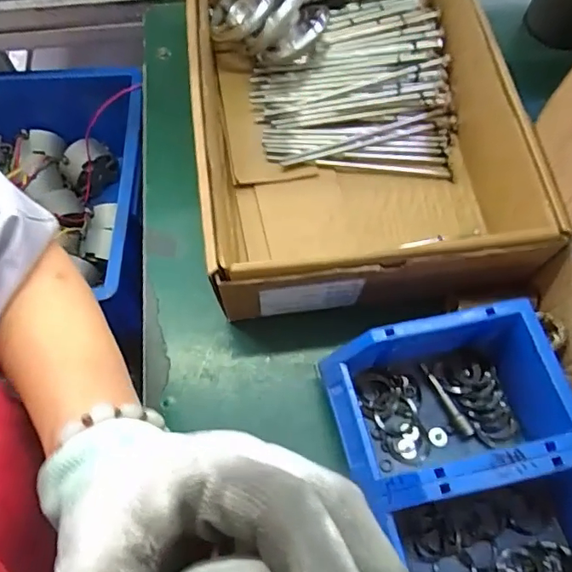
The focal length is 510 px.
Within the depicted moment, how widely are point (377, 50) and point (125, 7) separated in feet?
1.057

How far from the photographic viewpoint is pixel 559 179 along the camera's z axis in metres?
0.389

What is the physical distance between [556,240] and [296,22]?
12.47 inches

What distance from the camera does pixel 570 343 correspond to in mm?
389

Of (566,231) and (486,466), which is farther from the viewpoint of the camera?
(566,231)

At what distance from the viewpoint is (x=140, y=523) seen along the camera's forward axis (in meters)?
0.159

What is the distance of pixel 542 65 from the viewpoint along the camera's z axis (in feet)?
1.868

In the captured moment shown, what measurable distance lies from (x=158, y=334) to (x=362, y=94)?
1.023 ft

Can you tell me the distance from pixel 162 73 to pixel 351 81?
219 millimetres

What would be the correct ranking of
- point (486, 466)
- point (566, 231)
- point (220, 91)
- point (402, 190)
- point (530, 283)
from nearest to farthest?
1. point (486, 466)
2. point (566, 231)
3. point (530, 283)
4. point (402, 190)
5. point (220, 91)

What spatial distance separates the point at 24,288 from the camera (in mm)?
277

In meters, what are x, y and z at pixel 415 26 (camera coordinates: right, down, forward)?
(0.131, -0.265, 0.533)

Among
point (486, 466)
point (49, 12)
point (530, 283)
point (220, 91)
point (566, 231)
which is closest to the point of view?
point (486, 466)

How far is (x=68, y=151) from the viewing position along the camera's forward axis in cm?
75.3

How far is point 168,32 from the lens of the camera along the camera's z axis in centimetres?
59.5

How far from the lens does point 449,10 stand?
1.763 feet

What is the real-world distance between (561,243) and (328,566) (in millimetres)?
333

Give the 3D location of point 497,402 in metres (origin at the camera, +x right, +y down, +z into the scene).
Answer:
(0.168, 0.094, 0.416)

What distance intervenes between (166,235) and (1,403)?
252 millimetres

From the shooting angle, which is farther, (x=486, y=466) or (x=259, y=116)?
(x=259, y=116)

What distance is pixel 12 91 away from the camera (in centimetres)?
72.5

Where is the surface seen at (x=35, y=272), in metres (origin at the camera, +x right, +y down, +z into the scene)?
(-0.145, -0.008, 0.283)
